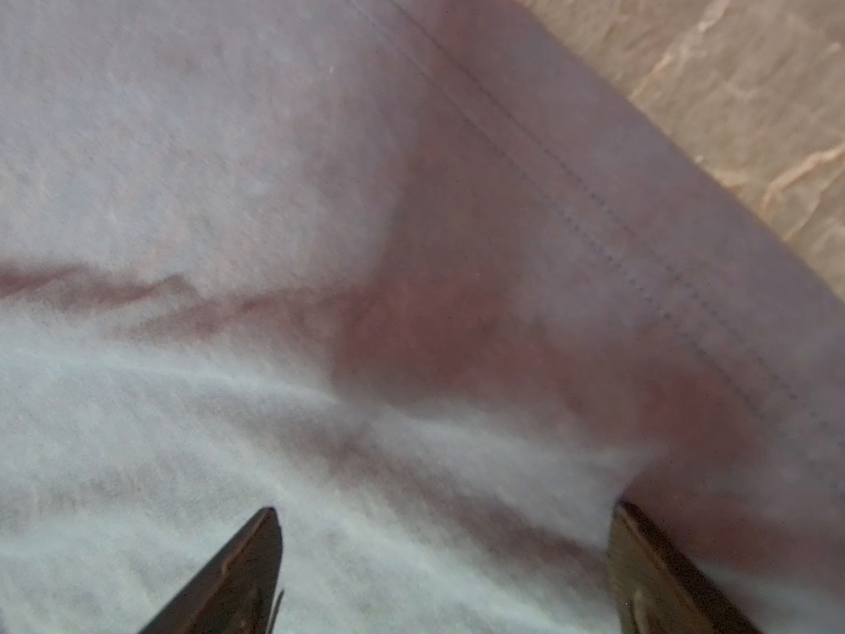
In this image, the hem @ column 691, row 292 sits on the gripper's right.
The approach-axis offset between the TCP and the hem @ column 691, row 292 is 0.015m.
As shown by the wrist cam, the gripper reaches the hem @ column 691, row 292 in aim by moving up.
